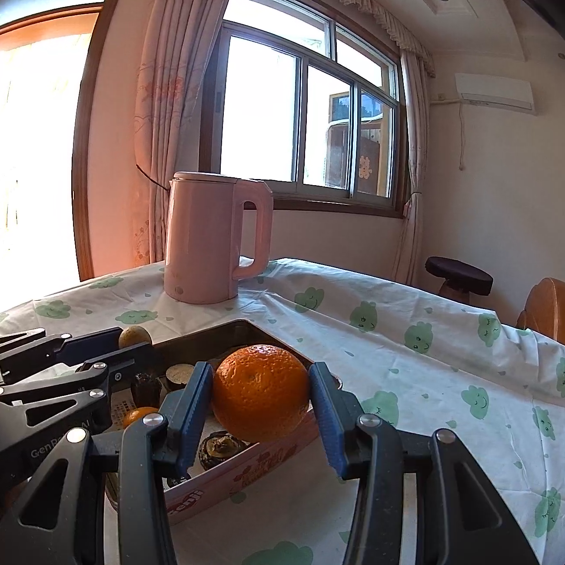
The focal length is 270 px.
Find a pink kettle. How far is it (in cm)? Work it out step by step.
Location: (203, 271)
Edges: (167, 236), (270, 243)
Apparent size = √((270 - 167)² + (243 - 236)²) = 103 px
Actual size ≈ 17.3 cm
Distance from the camera = focal length × actual size / apparent size = 270 × 17.3 / 103 = 45.3 cm
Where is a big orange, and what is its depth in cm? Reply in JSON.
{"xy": [261, 383], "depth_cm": 10.5}
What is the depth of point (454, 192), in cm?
175.9
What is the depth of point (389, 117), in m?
1.69
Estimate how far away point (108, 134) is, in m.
0.77
